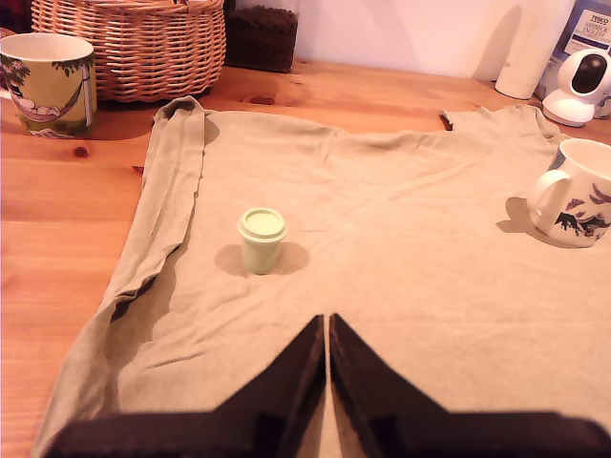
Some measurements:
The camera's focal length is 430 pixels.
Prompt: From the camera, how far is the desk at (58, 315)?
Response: The distance from the camera to the desk at (58, 315) comes out to 27.1 centimetres.

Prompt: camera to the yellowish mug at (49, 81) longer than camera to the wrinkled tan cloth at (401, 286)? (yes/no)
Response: Yes

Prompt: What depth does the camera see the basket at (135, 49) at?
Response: The basket at (135, 49) is at a depth of 45.8 centimetres.

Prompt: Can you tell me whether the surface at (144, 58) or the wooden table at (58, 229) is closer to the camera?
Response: Comparing how far the surface at (144, 58) and the wooden table at (58, 229) are from the camera, the nearer is the wooden table at (58, 229).

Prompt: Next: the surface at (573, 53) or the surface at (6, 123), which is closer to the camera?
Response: Looking at the surface at (573, 53) and the surface at (6, 123), what sits nearer the lens is the surface at (6, 123).

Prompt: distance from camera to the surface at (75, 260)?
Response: The z-distance from the camera to the surface at (75, 260) is 31.1 centimetres.

